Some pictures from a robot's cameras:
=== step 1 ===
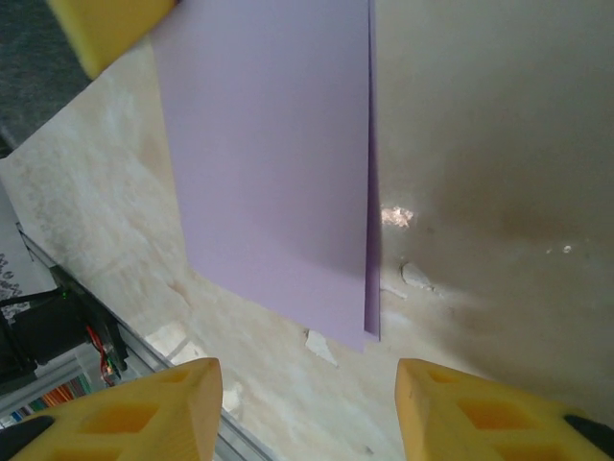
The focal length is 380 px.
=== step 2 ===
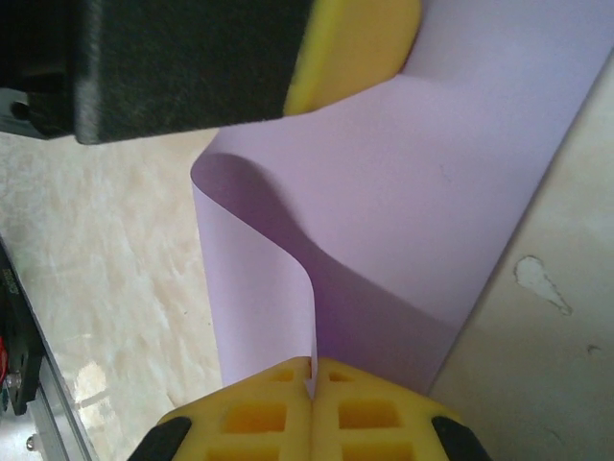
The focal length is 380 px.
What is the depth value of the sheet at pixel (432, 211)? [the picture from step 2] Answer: 0.084 metres
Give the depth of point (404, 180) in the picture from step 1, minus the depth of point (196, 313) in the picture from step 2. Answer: -0.057 metres
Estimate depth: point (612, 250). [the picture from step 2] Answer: 0.063 metres
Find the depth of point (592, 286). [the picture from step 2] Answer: 0.065 metres
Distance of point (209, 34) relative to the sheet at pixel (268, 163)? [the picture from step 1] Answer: 0.044 metres
